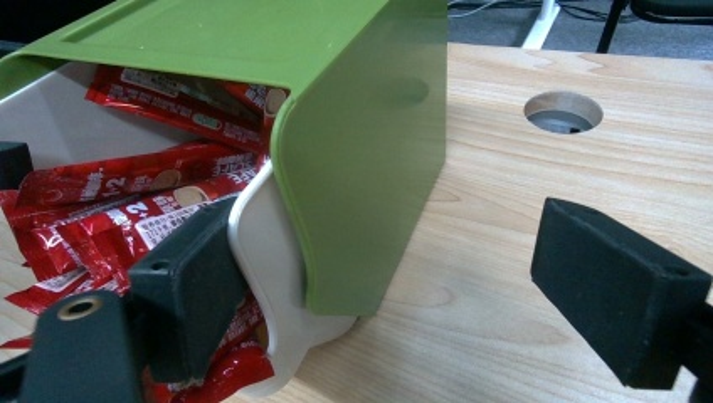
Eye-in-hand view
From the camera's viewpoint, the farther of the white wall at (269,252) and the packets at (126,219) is the packets.
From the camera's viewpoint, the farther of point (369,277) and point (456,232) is point (456,232).
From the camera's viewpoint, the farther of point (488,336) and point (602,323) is point (488,336).
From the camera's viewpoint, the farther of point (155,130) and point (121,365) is point (155,130).
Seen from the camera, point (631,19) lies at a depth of 56.4 inches.
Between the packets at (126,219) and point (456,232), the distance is 6.3 inches.
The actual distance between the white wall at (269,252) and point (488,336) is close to 4.8 inches.
